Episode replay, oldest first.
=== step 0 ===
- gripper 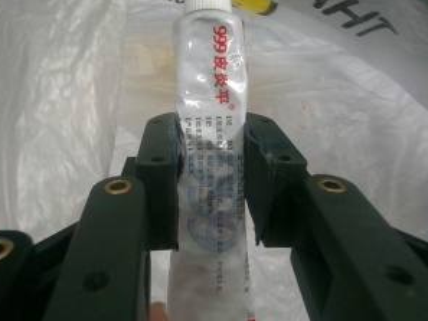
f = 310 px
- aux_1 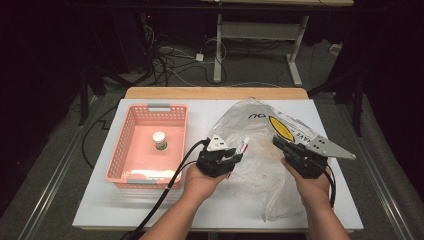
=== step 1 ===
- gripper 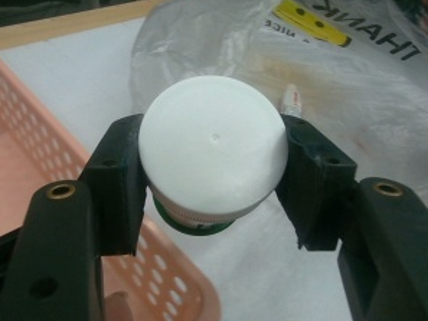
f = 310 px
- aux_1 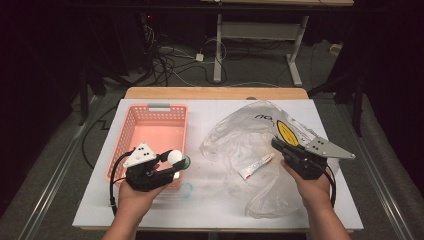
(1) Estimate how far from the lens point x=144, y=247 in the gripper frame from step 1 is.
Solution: 16.3 cm
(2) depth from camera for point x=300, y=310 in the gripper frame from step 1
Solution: 22.5 cm
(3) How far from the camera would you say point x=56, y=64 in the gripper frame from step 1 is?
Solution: 36.5 cm
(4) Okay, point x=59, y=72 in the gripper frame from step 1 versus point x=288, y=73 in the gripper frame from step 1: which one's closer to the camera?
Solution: point x=59, y=72 in the gripper frame from step 1
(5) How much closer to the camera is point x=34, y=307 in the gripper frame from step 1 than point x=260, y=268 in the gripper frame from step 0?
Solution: 14.4 cm
